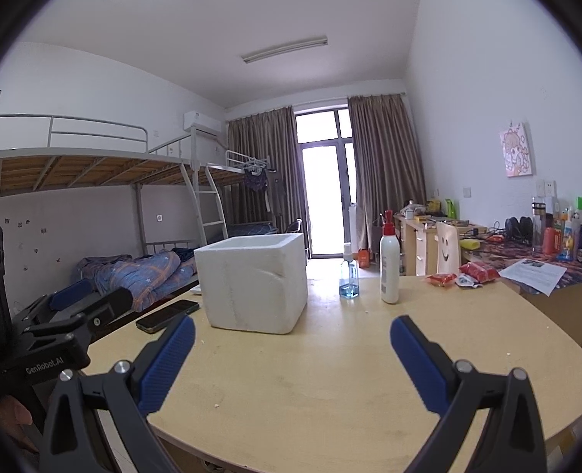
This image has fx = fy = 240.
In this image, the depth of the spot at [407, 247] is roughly 2.42 m.
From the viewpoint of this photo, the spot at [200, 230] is 1.94 m away.
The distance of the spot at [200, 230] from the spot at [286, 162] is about 2.42 m.
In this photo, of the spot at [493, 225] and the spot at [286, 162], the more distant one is the spot at [286, 162].
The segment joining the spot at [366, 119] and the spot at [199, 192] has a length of 2.92 m.
